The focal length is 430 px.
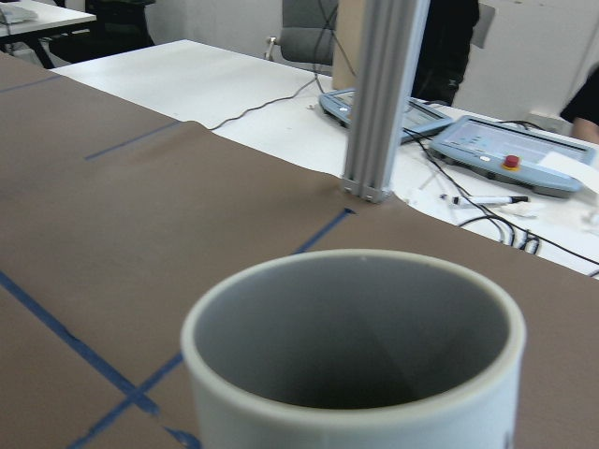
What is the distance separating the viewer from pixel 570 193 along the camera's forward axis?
798 millimetres

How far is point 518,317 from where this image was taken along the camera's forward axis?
0.116 m

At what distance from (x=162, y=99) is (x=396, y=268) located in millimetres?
1144

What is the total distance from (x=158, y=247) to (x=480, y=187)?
612 mm

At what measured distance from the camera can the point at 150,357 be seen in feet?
1.268

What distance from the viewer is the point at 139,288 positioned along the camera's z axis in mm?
457

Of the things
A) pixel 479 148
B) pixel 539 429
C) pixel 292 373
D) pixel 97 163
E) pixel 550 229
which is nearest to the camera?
pixel 292 373

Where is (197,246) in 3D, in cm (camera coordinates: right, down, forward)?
(-12.3, 2.8, 51.7)

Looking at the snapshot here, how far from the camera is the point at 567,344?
1.360ft

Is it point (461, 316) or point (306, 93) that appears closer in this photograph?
point (461, 316)

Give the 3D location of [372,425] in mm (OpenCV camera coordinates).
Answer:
(14, 40, 85)

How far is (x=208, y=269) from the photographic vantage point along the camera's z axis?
1.587 ft

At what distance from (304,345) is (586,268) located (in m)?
0.665

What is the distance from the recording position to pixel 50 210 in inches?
22.27

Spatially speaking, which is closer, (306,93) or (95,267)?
(95,267)

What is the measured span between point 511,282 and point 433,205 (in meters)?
0.314

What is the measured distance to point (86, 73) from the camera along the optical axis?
129.5 cm

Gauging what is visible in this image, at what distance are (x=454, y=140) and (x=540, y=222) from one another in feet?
0.894

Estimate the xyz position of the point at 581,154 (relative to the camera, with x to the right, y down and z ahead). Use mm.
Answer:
(586, -143, 900)

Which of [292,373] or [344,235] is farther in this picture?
[344,235]

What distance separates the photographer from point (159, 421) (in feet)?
1.112

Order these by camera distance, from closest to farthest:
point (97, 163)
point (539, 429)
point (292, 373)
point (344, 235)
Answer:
1. point (292, 373)
2. point (539, 429)
3. point (344, 235)
4. point (97, 163)

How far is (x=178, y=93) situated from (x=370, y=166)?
81.9 cm
